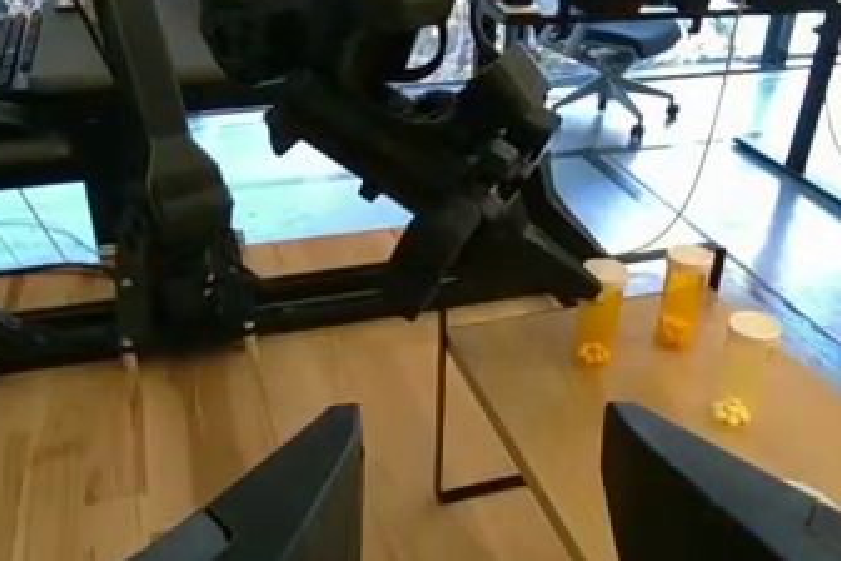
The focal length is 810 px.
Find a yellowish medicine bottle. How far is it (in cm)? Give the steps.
Pixel: (599, 311)
Endpoints: (595, 367), (607, 258)
Span in pixels = sqrt((607 - 595)**2 + (367 - 258)**2) = 110 px
True span ~ 6.5 cm
Distance from the camera = focal length * true span / span in pixels = 810 * 6.5 / 110 = 47.9 cm
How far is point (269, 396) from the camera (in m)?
0.679
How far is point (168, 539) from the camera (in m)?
0.068
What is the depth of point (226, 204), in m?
0.693
